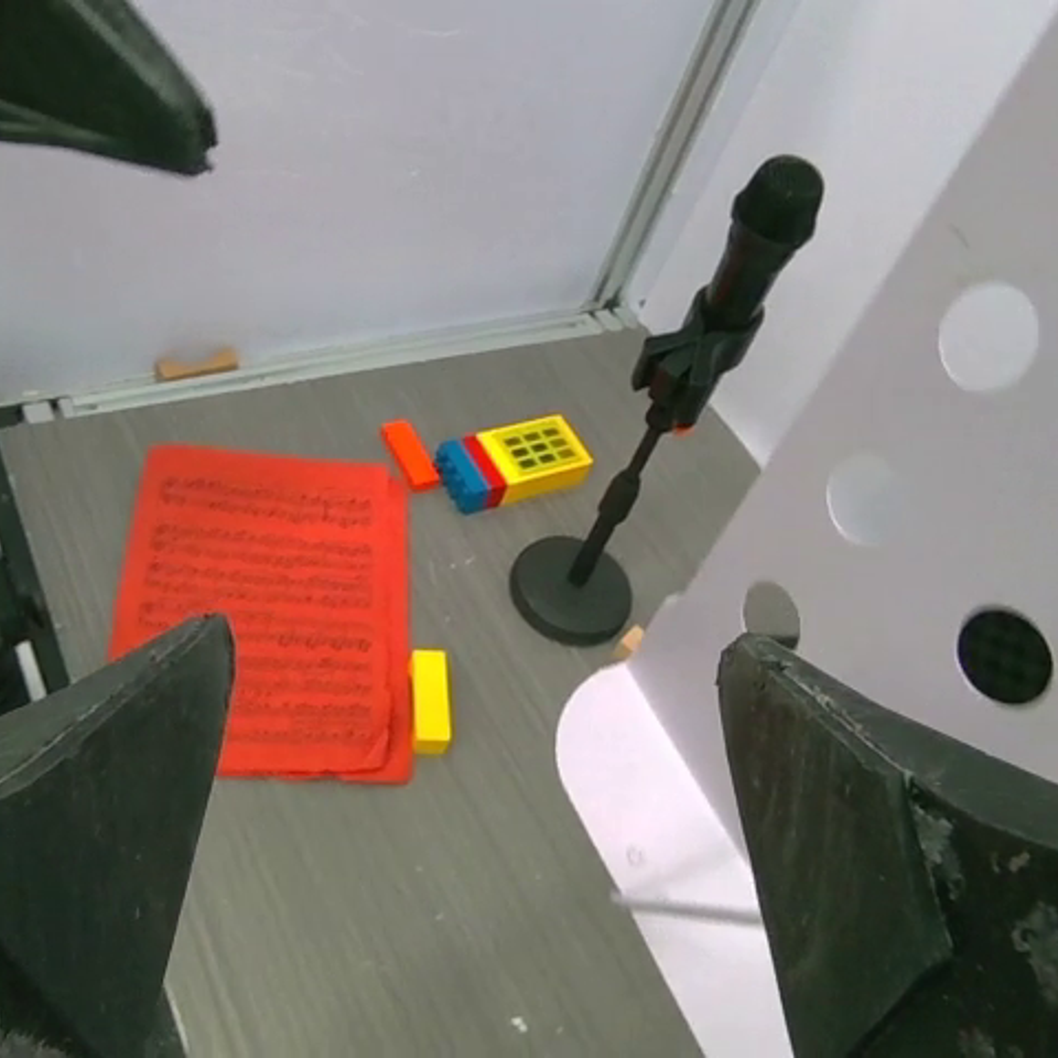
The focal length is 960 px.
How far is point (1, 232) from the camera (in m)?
0.751
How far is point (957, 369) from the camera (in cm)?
18.3
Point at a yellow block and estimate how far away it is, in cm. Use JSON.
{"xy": [426, 660], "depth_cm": 73.1}
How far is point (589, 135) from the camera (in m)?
0.962
